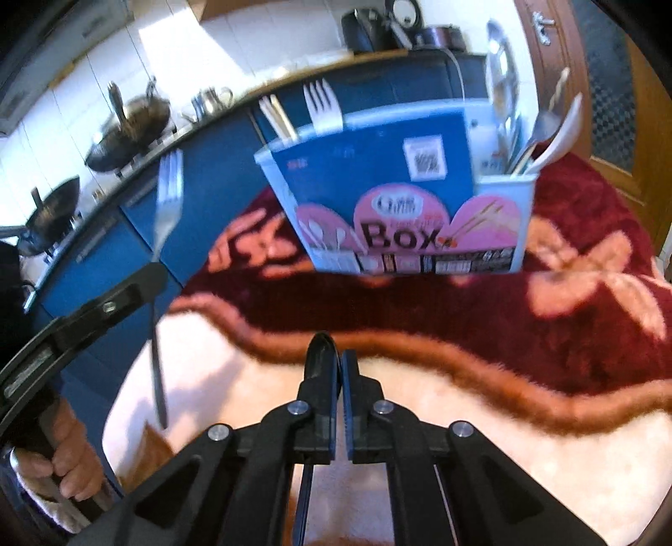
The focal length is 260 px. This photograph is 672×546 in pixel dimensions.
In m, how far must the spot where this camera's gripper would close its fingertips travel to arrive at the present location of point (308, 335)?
0.060

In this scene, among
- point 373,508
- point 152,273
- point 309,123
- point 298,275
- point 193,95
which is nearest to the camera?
point 373,508

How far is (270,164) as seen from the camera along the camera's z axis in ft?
0.550

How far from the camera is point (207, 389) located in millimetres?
183

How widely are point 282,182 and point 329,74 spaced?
2.006ft

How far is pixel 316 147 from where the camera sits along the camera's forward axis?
0.140 metres

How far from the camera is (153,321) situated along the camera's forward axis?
0.395ft

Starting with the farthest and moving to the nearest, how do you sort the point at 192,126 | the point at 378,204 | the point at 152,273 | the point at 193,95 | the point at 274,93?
the point at 193,95, the point at 274,93, the point at 192,126, the point at 378,204, the point at 152,273

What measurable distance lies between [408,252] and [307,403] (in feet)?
0.432

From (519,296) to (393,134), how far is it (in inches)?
5.17

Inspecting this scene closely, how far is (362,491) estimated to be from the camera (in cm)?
10.3

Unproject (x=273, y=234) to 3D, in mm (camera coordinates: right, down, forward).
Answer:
(-80, -73, 314)

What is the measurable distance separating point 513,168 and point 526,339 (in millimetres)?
115

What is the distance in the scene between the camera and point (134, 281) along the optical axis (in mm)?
106

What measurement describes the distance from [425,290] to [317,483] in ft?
0.474

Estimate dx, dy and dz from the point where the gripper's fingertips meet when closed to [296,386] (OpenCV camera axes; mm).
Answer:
(-28, 26, 32)

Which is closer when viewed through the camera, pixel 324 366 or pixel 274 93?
pixel 324 366

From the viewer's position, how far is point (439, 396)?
0.409 ft

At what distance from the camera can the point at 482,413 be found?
0.109 m

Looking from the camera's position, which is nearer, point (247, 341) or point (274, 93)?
point (247, 341)

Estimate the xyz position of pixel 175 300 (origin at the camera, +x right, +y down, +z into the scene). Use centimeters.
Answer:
(-21.8, 1.2, 30.0)

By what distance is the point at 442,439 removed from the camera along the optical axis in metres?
0.066

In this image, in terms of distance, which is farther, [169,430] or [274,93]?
[274,93]

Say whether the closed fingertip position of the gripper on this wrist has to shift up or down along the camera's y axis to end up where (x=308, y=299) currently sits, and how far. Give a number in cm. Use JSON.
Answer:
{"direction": "up", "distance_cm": 3.0}

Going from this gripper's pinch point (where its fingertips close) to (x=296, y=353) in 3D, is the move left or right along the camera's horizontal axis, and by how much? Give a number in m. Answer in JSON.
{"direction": "left", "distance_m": 0.030}

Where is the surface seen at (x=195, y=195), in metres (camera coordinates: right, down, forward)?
(-0.334, -0.227, 0.510)

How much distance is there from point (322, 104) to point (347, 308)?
166 mm
